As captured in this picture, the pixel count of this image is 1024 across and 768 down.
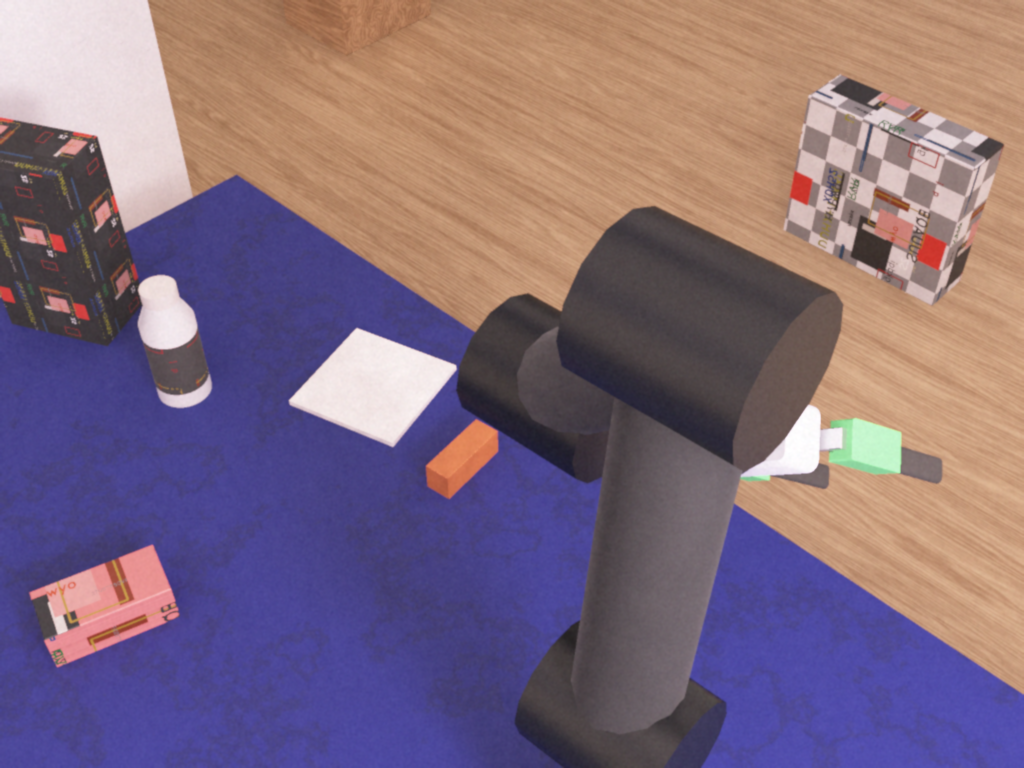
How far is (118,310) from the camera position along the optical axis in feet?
3.69

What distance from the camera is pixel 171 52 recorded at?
2.91 meters

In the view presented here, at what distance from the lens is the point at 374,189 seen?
2.52m

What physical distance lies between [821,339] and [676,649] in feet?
0.57

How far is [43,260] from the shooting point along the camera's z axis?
106.4cm

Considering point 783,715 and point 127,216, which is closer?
point 783,715

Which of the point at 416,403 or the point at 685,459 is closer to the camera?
the point at 685,459

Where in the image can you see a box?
[104, 605]

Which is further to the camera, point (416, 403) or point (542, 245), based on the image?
point (542, 245)

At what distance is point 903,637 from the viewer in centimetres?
89.4

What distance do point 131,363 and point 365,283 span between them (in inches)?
9.05

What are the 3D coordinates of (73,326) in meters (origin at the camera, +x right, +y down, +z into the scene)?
(-0.399, -0.052, 1.115)

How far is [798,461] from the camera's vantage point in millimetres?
730

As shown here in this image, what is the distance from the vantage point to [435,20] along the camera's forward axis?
301.6 centimetres

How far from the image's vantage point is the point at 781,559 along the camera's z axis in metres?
0.94

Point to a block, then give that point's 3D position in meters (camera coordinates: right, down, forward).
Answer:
(462, 458), at (-0.040, 0.060, 0.986)

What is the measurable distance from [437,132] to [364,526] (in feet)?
5.97

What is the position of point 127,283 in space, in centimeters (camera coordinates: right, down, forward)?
(-35.4, -9.3, 112.9)

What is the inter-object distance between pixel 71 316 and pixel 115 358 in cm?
5.4
